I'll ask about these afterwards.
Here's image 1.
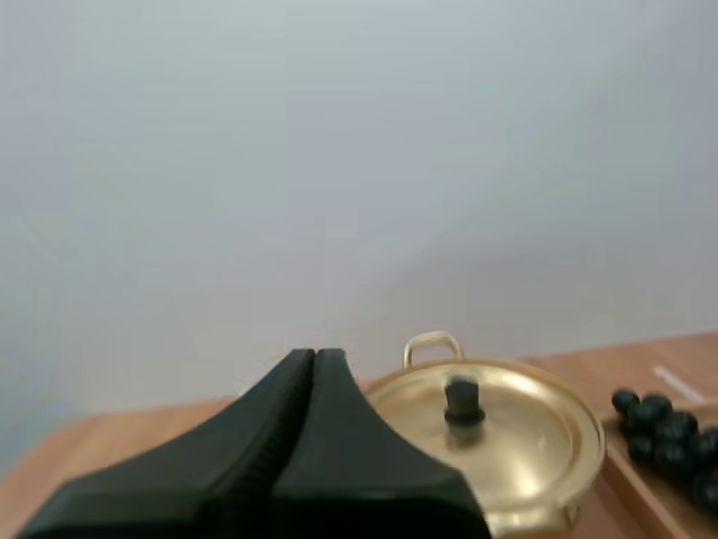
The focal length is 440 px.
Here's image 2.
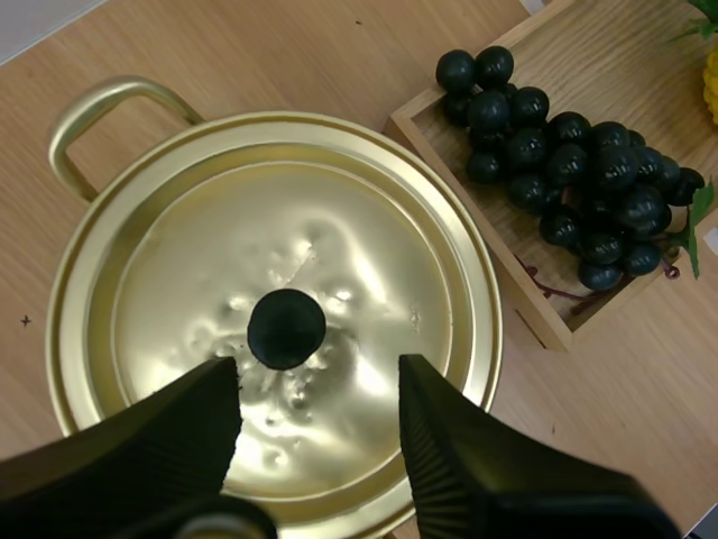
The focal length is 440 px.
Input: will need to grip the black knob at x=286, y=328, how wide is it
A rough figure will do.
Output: About 3 cm.
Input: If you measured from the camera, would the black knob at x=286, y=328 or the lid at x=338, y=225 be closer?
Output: The black knob.
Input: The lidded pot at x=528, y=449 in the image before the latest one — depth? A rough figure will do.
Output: About 26 cm.
